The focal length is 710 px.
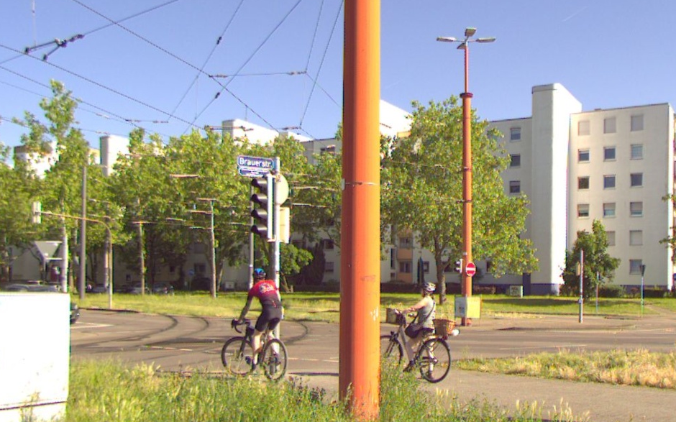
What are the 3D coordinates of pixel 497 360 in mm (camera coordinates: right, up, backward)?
(3108, -2793, -13388)

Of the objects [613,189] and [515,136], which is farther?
[515,136]

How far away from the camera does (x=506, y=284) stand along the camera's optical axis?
65820 mm

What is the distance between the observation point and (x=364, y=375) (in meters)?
7.47

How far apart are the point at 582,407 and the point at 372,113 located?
4.37m

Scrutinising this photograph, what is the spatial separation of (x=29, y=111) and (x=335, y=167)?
146 ft

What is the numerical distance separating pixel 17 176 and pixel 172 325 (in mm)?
24185

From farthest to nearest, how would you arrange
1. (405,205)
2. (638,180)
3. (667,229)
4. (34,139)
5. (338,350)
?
(638,180) → (667,229) → (405,205) → (34,139) → (338,350)

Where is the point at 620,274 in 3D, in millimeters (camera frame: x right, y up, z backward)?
(28432, -6034, -68671)

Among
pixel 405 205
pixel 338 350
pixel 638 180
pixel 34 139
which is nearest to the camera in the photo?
pixel 338 350

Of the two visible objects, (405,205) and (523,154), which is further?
(523,154)

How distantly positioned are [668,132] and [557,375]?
66.9 metres

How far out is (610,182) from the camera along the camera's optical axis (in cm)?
7023

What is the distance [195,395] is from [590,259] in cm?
5619

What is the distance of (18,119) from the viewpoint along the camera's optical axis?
154 feet

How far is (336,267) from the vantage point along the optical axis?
25.2 feet

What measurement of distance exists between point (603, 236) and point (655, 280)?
261 inches

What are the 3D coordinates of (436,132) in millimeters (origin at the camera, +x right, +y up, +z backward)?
(8086, 6021, -57385)

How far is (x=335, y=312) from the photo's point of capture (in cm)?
766

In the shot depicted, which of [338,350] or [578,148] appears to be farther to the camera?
[578,148]

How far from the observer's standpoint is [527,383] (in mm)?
10636

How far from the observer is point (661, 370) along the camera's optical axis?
10946 millimetres

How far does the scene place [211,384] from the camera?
24.7 ft
